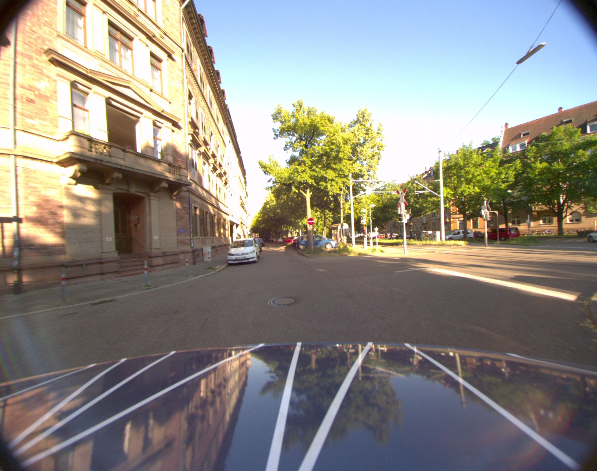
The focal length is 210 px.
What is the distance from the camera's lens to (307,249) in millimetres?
18944

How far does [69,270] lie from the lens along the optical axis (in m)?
7.88

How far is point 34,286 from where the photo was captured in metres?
7.18

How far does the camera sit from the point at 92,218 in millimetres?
8526

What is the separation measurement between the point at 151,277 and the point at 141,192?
4171mm

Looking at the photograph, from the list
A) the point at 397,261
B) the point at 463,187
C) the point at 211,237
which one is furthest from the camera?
the point at 463,187

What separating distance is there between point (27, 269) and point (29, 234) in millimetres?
1185

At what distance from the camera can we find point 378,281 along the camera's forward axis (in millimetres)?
7016

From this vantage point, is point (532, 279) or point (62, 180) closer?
point (532, 279)

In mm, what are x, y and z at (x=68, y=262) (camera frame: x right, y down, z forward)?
(-8663, 938, 7865)

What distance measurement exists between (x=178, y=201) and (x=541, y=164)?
4339cm

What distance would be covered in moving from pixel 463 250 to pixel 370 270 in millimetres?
12163

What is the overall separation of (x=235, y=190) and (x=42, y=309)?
97.9ft

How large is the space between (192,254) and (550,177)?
142ft

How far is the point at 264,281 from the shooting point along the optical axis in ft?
25.4

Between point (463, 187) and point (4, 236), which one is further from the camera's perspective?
point (463, 187)

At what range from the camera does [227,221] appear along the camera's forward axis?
2527 centimetres

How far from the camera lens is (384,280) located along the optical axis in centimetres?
710

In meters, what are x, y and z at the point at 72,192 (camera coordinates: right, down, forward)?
(-8.67, -1.73, 8.00)

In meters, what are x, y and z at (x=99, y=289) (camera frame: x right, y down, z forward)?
(-7.41, 1.92, 7.76)

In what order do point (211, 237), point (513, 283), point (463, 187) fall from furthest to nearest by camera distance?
1. point (463, 187)
2. point (211, 237)
3. point (513, 283)

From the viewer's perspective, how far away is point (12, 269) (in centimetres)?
672

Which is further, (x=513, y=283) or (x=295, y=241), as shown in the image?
(x=295, y=241)
